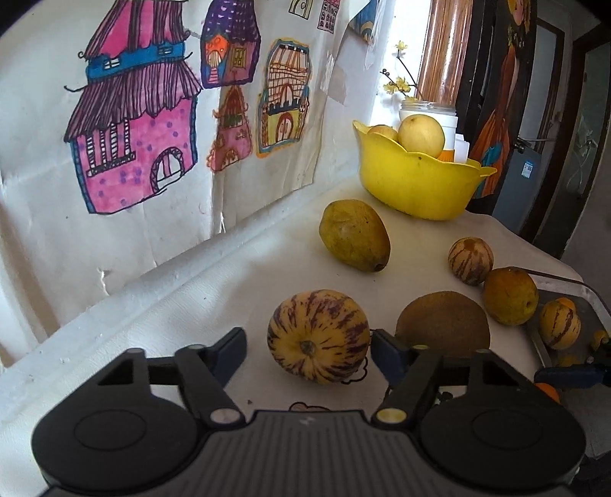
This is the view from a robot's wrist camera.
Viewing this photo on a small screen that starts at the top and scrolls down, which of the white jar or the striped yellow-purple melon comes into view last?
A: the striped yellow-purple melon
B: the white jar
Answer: A: the striped yellow-purple melon
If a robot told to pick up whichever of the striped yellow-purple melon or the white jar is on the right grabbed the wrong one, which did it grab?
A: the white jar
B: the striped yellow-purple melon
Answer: B: the striped yellow-purple melon
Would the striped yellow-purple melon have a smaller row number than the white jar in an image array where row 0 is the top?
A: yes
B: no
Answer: B: no
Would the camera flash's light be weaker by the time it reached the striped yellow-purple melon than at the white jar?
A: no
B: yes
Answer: A: no
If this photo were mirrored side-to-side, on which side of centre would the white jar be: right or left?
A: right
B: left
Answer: B: left
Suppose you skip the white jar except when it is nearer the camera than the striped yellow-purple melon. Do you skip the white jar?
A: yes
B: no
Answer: A: yes
